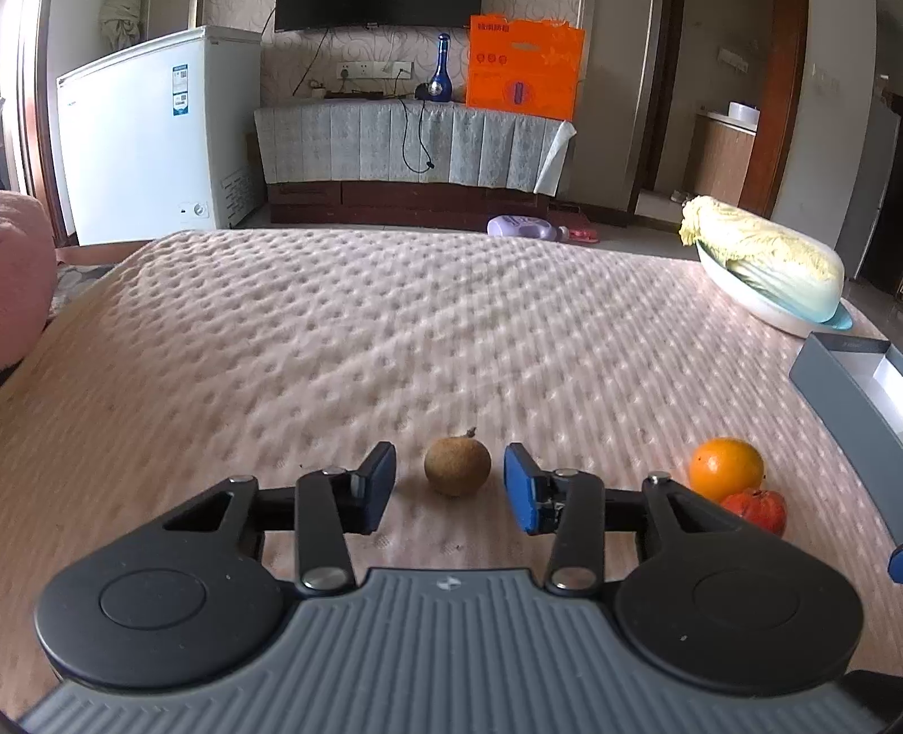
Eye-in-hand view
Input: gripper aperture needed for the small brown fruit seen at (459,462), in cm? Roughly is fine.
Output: 3 cm
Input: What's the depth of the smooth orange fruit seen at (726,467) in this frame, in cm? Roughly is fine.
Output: 15 cm
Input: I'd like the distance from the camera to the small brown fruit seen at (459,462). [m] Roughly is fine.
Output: 0.16 m
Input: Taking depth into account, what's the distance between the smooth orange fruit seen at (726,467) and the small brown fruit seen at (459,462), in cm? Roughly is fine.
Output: 12 cm
